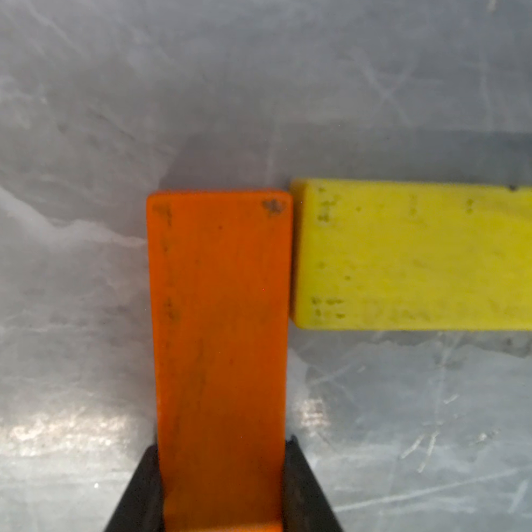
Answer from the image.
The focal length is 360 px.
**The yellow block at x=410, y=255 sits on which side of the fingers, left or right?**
Easy: right.

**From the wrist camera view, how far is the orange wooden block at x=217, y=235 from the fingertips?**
roughly 6.0 centimeters

